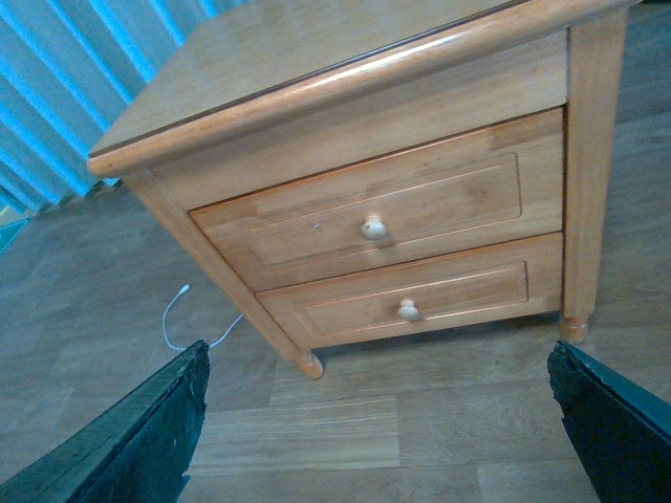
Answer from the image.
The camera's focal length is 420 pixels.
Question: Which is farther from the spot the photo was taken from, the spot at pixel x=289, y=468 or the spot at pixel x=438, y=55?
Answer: the spot at pixel x=289, y=468

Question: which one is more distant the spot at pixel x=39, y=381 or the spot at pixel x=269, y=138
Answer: the spot at pixel x=39, y=381

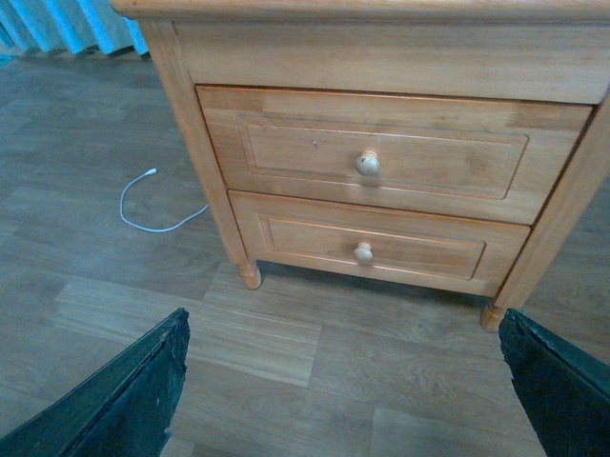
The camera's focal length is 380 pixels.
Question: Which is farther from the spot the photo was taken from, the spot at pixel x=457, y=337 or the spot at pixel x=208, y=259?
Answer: the spot at pixel x=208, y=259

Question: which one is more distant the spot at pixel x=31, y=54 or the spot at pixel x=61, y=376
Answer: the spot at pixel x=31, y=54

